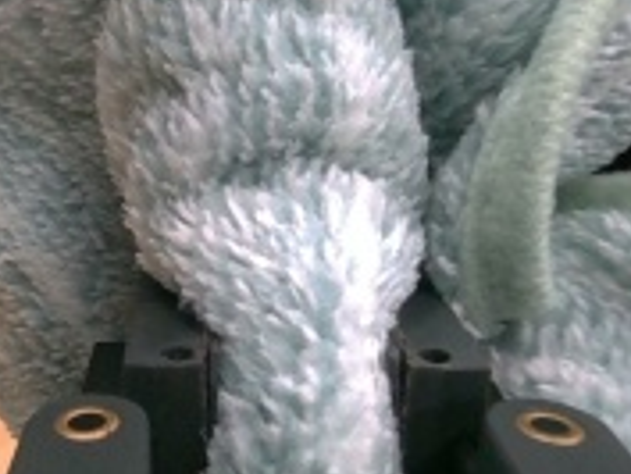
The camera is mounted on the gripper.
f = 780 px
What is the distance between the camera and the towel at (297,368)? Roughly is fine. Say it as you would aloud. three inches
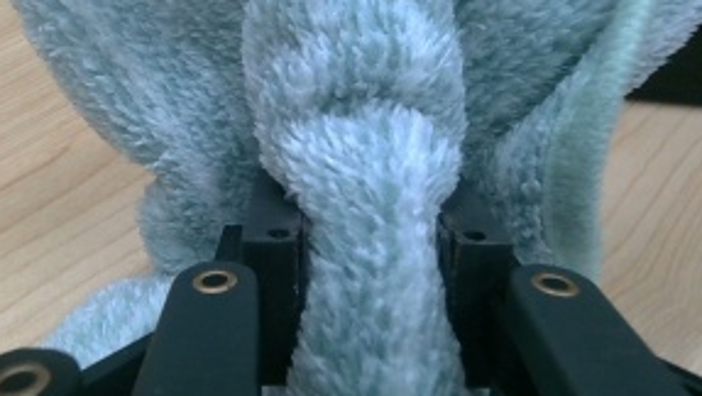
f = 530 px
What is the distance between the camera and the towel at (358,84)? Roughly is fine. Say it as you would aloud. three inches
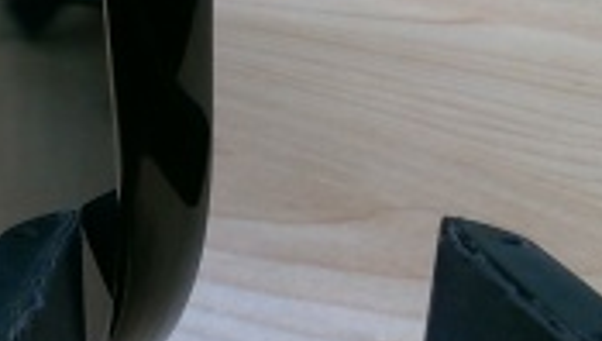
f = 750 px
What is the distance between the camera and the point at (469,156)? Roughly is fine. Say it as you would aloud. nine inches
